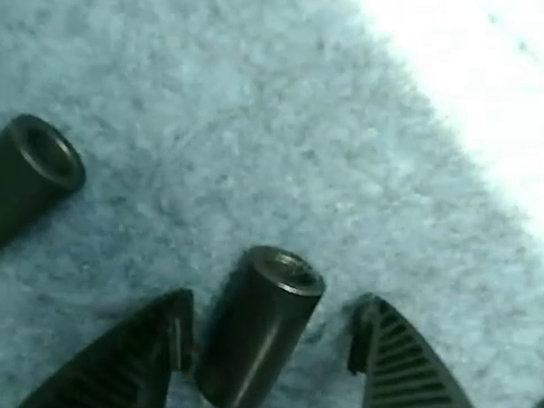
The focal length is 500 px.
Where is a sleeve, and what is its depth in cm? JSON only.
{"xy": [260, 328], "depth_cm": 10.3}
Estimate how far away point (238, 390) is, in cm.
10.9
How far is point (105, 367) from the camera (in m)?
0.09
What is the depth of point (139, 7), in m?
0.10
